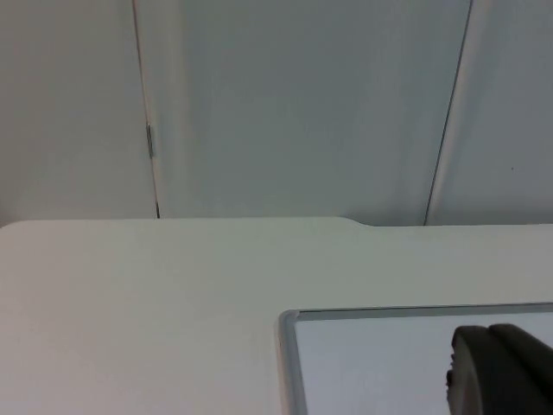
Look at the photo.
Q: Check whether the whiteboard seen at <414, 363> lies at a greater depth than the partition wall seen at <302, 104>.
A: No
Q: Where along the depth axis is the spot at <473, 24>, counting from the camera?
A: It's 65.1 centimeters away.
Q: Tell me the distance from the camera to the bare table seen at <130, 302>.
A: Roughly 60.6 centimeters.
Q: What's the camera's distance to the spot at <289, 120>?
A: It's about 70.7 centimeters away.
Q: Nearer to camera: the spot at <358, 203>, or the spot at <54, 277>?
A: It looks like the spot at <54, 277> is nearer.
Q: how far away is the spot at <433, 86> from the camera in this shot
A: Roughly 69.6 centimeters from the viewpoint.
